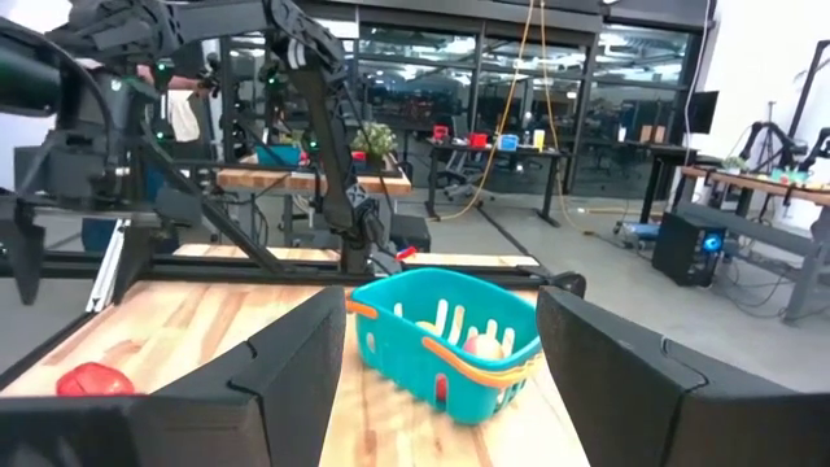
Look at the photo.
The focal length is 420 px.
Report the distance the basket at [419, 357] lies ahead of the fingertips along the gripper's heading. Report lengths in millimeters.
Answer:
275
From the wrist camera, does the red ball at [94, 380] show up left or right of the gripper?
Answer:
left
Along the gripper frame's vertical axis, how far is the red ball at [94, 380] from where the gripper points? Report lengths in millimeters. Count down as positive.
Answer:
208
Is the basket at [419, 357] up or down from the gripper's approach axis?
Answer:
down
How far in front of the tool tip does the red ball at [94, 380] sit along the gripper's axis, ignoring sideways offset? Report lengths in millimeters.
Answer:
215
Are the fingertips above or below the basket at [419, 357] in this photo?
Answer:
above
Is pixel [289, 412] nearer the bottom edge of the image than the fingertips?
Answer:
yes
